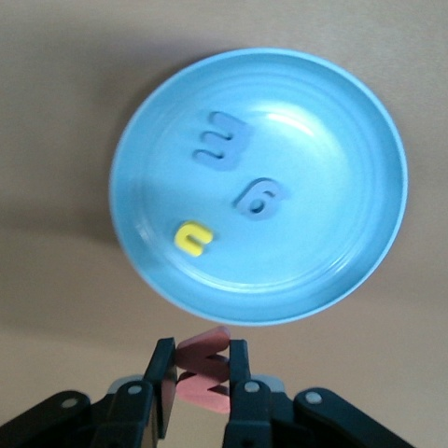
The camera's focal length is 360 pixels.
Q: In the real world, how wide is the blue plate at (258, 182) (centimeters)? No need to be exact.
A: 19 centimeters
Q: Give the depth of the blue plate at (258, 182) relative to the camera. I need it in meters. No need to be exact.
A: 0.25 meters
